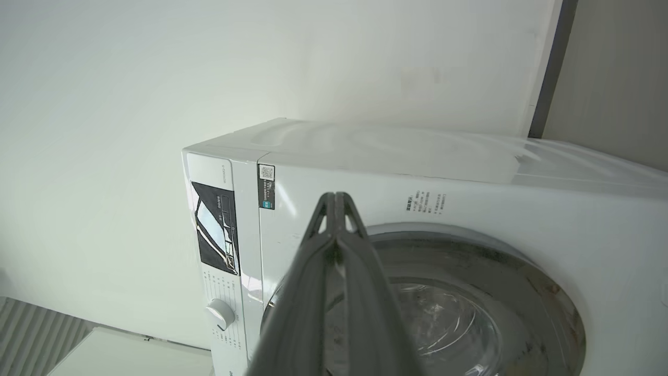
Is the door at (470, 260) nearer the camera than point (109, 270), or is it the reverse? door at (470, 260)
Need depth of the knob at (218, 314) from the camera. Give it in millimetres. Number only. 458
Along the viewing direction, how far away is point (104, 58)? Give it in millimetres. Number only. 985
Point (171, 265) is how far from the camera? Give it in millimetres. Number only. 1259
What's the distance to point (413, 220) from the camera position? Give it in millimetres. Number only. 349
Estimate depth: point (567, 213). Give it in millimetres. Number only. 320
